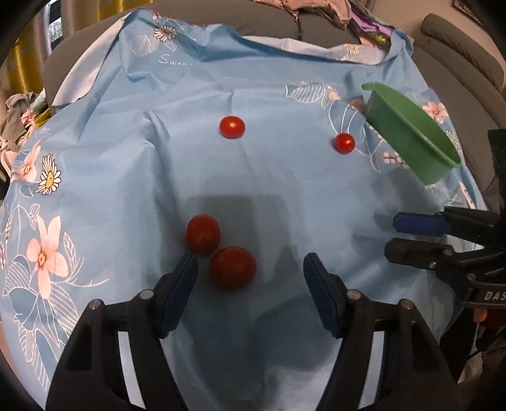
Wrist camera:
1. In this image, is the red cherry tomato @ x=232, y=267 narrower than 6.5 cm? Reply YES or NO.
YES
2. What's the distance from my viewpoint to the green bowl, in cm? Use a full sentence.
The camera sees the green bowl at a depth of 16.9 cm.
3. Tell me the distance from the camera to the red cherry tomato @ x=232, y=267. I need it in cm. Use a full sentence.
The estimated depth of the red cherry tomato @ x=232, y=267 from the camera is 11.8 cm.
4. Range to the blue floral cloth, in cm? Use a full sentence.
In this image, the depth of the blue floral cloth is roughly 15.2 cm.
